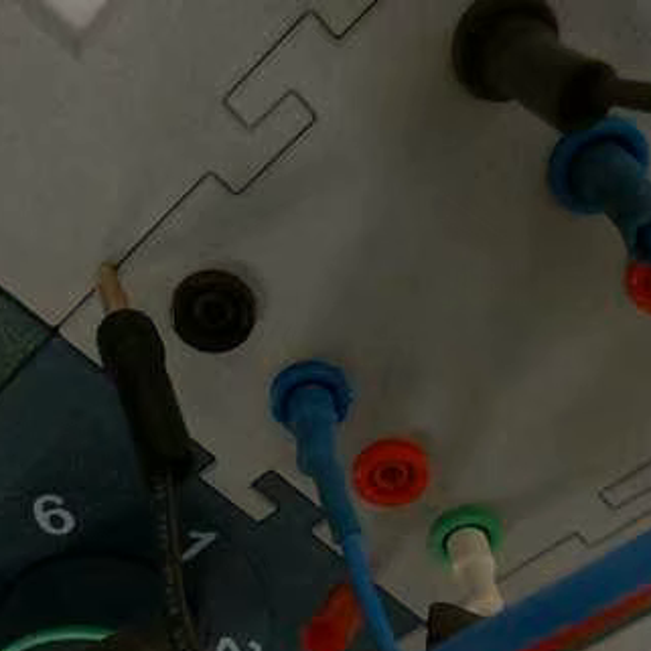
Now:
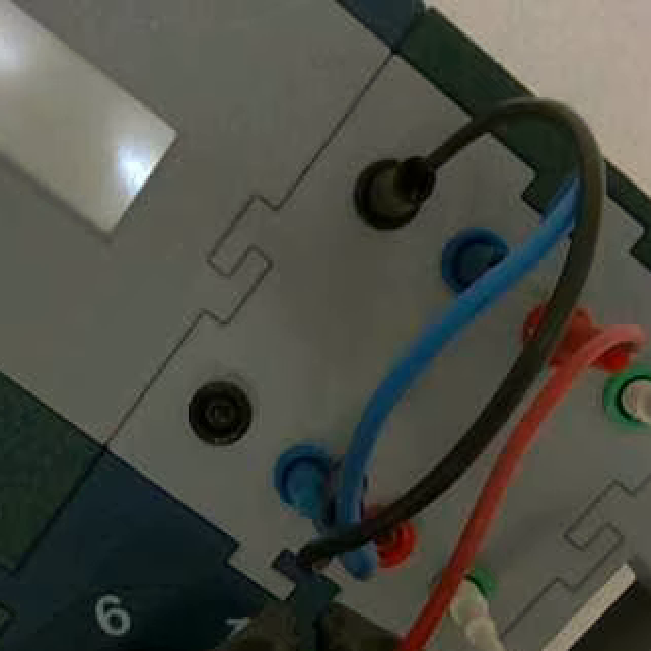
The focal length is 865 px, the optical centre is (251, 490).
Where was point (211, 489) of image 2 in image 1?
[189, 399]
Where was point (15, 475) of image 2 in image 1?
out of view
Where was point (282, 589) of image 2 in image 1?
[260, 510]
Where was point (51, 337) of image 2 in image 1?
out of view
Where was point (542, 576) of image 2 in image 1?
[559, 530]
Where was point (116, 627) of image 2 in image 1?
[57, 527]
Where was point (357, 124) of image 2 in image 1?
out of view
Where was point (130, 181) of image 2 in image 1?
out of view
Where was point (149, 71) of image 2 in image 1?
out of view
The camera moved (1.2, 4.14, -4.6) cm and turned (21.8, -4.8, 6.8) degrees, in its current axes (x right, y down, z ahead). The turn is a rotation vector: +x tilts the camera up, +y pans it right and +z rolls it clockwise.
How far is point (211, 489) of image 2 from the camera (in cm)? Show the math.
Match in image 1: (189, 399)
Lens distortion: small
Without the rotation = (189, 399) rotated by (-21.8, 4.8, -6.8) degrees = (271, 738)
Parallax in y = 738 − 489 = 249 px
Pixels from centre = 738 − 490 = 248 px
Depth = (focal length × move down − pixels from centre × move ahead) / parallax = (865 × 4.14 − 248 × (-4.6)) / 249 = (3581.1 − (-1140.8)) / 249 = 4721.9 / 249 = 19.0 cm
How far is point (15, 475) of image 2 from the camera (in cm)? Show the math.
Match in image 1: out of view, so can't triangulate
Depth by eye ≈ 19.2 cm
